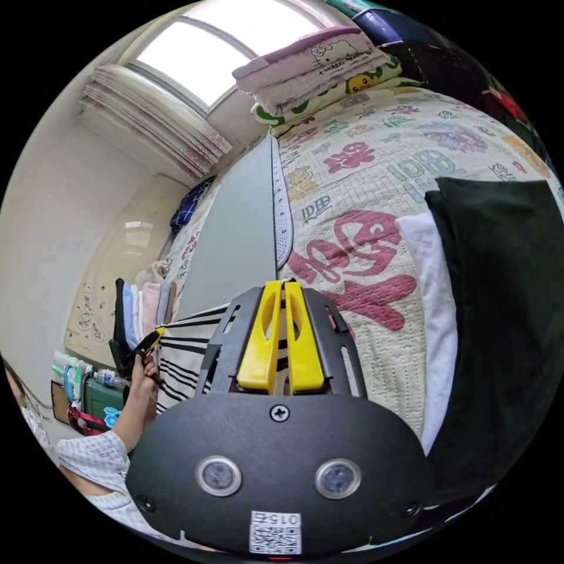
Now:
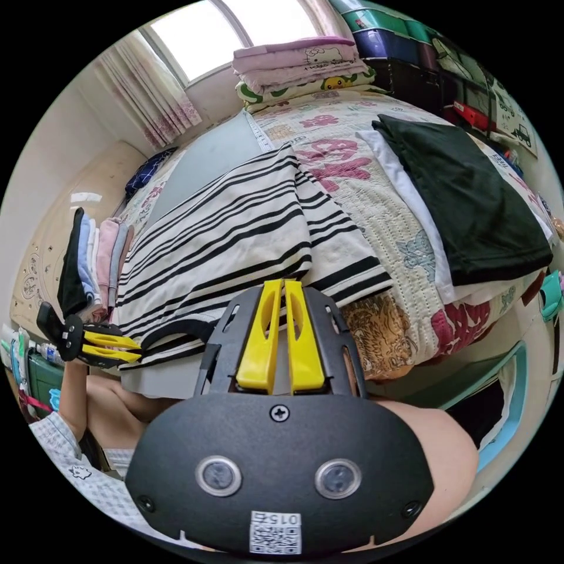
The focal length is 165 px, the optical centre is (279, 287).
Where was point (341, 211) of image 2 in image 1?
hidden
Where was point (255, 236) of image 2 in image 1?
hidden
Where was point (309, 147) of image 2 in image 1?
[331, 229]
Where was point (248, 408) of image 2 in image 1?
on the gripper
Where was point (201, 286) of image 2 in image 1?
hidden
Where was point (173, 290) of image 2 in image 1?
hidden
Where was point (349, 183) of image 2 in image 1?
[369, 333]
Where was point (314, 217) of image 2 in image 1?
hidden
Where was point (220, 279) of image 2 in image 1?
hidden
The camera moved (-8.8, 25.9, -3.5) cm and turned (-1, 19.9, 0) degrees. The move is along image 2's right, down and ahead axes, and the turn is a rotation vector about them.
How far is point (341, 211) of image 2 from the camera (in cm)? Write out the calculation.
In image 1: hidden, so can't triangulate
Depth by eye ≈ 22.3 cm
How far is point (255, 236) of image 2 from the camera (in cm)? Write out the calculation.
In image 1: hidden, so can't triangulate
Depth by eye ≈ 22.7 cm
